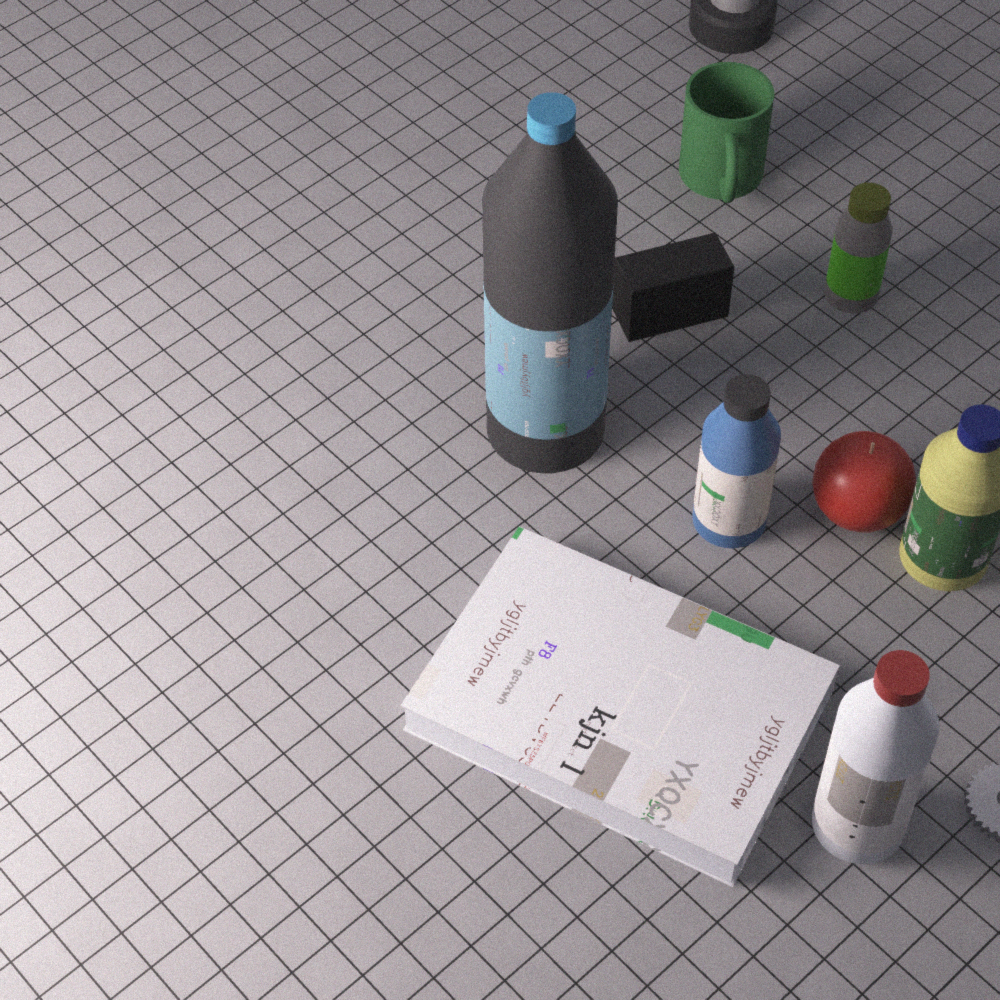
The z-distance from the camera to the box seen at (672, 287) is 1.5m.
Point (726, 694) and point (346, 184) differ in depth, and the closer of them is point (726, 694).
The camera depth at the bottle seen at (860, 250) is 1.5m.
The distance separating point (730, 431) and the box seen at (672, 287) is roughly 0.2m.
Judging by eye, point (842, 270) is 1.5m from the camera.
In this image, the depth of point (438, 606) is roughly 1.4m.
